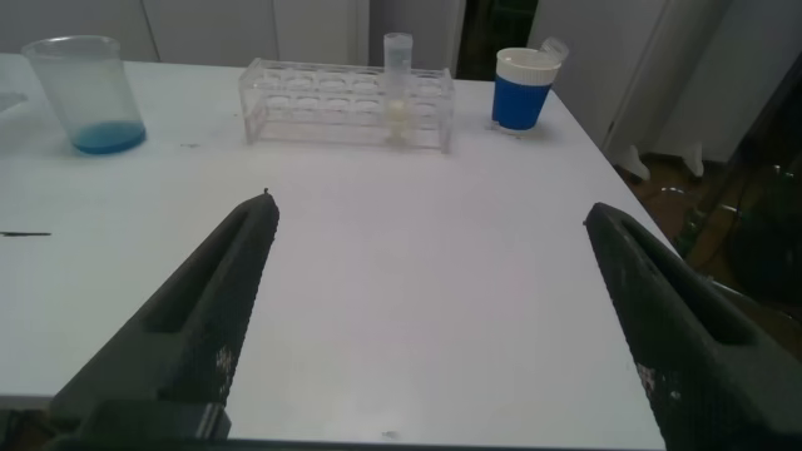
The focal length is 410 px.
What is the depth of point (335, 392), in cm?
25.5
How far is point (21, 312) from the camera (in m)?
0.285
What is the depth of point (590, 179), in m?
0.460
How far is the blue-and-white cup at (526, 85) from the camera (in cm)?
51.6
